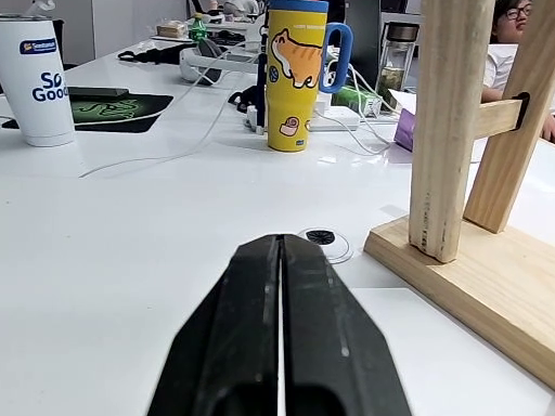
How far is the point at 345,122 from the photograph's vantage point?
657 millimetres

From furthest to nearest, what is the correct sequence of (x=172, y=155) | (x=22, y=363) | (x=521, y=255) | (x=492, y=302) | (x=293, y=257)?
(x=172, y=155)
(x=521, y=255)
(x=492, y=302)
(x=22, y=363)
(x=293, y=257)

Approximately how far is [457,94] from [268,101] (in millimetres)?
351

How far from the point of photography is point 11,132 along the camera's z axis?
0.53m

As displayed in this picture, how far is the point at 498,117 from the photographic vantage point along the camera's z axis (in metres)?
0.26

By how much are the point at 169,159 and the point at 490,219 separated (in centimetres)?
39.8

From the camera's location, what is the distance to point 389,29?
71.5cm

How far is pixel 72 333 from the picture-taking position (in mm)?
215

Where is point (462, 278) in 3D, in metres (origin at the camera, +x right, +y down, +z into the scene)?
(0.141, 0.054, 0.249)

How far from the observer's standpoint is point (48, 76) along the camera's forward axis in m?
0.45

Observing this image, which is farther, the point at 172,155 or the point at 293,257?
the point at 172,155

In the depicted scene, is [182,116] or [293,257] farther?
[182,116]

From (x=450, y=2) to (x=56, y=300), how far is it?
1.044 feet

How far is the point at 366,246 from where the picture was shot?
312 mm

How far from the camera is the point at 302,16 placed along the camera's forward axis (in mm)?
442

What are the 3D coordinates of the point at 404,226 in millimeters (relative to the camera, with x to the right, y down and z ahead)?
(122, 19, 315)

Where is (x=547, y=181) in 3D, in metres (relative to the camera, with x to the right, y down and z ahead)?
(0.402, -0.039, 0.493)

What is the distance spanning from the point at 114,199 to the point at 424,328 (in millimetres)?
330

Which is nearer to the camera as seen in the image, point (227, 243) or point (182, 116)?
point (227, 243)

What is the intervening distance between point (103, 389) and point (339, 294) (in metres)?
0.18

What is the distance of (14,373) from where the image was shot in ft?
0.62

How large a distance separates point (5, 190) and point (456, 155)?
449 millimetres

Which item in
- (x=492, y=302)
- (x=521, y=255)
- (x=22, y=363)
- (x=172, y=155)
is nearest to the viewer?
(x=22, y=363)
